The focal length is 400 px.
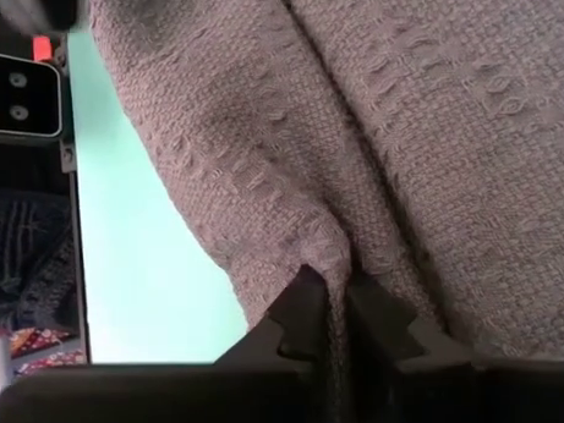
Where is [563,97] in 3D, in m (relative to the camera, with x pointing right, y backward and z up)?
(0.063, -0.088, 0.026)

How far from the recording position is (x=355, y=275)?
9.6 cm

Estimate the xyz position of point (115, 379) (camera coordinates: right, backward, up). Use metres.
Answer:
(-0.015, -0.035, -0.015)

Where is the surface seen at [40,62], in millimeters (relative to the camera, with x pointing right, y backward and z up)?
(-143, -237, 88)

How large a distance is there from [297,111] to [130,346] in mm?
178

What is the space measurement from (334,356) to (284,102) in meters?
0.072

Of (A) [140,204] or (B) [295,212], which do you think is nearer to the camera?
(B) [295,212]

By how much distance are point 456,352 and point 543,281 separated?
44mm

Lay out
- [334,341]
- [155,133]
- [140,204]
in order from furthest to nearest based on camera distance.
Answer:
[140,204] > [155,133] > [334,341]

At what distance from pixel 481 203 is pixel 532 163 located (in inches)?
0.57

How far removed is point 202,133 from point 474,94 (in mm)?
75

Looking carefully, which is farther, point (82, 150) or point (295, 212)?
point (82, 150)

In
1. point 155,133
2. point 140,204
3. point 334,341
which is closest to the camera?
point 334,341

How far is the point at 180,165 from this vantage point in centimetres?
12.3

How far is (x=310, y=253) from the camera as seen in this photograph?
0.102m

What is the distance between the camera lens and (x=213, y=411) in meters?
0.035

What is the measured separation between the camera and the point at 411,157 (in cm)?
10.6

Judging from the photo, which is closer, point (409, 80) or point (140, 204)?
point (409, 80)

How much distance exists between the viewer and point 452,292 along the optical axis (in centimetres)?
10.0

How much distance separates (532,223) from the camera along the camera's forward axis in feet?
0.301

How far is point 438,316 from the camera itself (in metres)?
0.100

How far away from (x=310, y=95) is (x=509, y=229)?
6.4 cm

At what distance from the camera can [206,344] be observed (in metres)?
0.181
